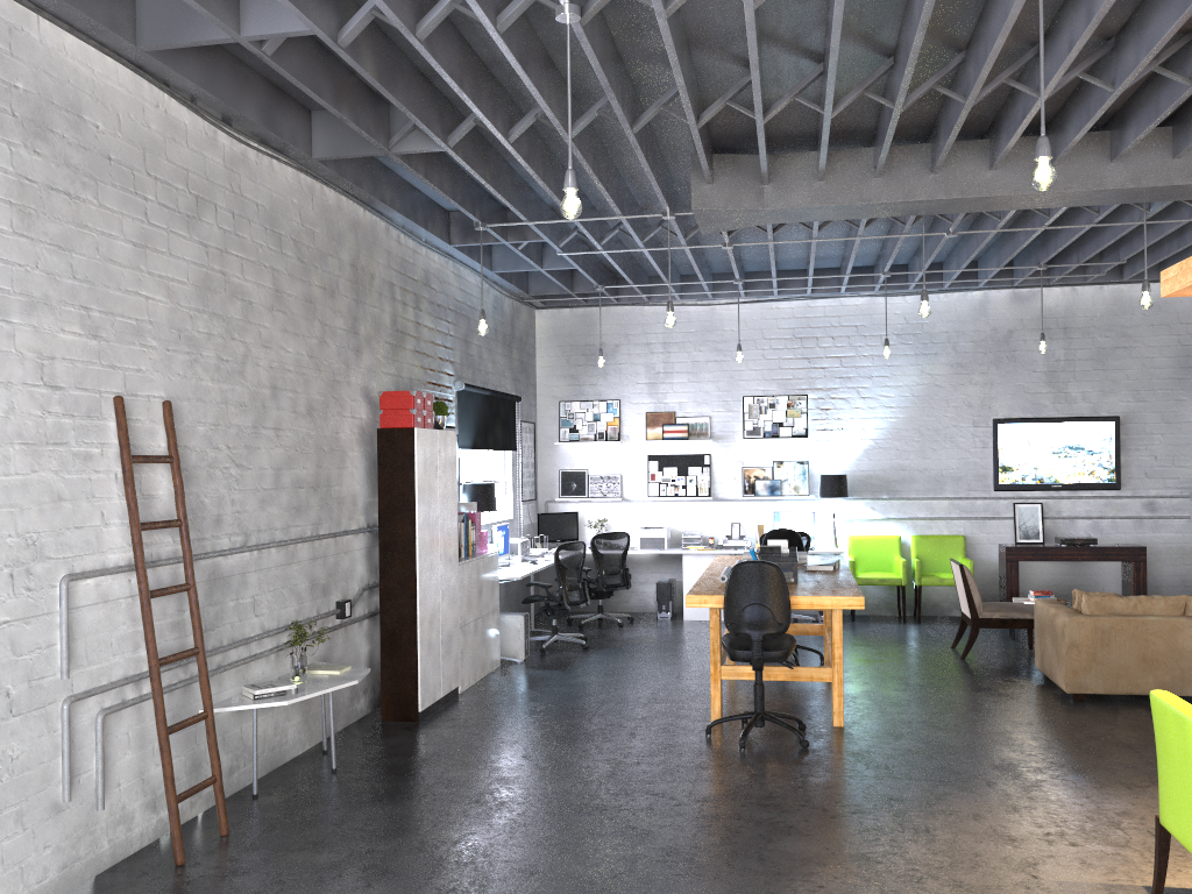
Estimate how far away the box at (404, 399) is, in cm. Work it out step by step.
Edge pixels: (379, 400), (424, 400)
Real span ≈ 32.1 cm
Span in pixels = 424 − 379 = 45 px
Focal length ≈ 1030 px
Depth = focal length × real span / span in pixels = 1030 × 32.1 / 45 = 734.7 cm
